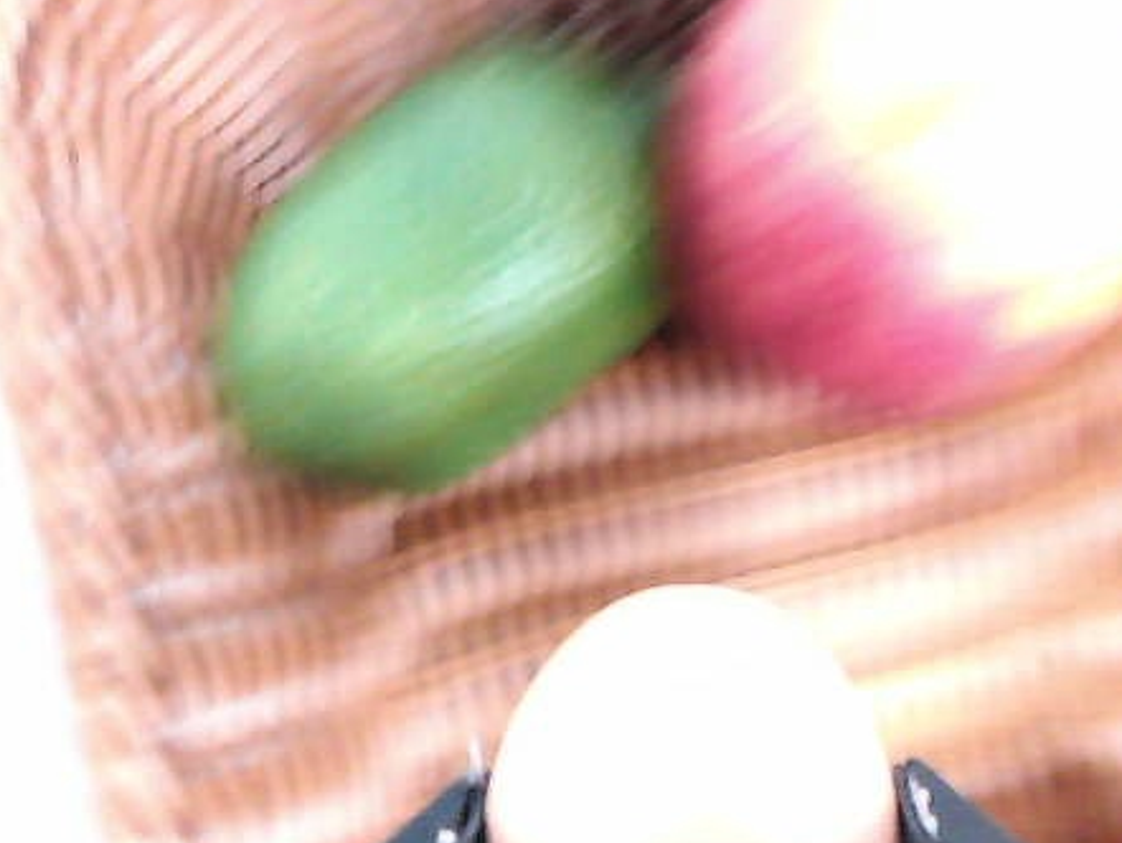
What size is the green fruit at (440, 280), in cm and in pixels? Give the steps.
True size ≈ 7.4 cm
Endpoints: (248, 433), (644, 120)
Size in the image = sqrt((644 - 248)^2 + (433 - 120)^2) = 505 px
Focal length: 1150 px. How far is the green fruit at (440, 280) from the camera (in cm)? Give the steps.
Distance from the camera = focal length * true size / size in the image = 1150 * 7.4 / 505 = 16.9 cm
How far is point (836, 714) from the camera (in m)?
0.112
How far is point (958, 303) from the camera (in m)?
0.149
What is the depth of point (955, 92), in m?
0.141
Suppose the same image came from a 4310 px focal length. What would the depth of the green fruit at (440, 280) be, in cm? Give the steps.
Distance from the camera = focal length * true size / size in the image = 4310 * 7.4 / 505 = 63.2 cm
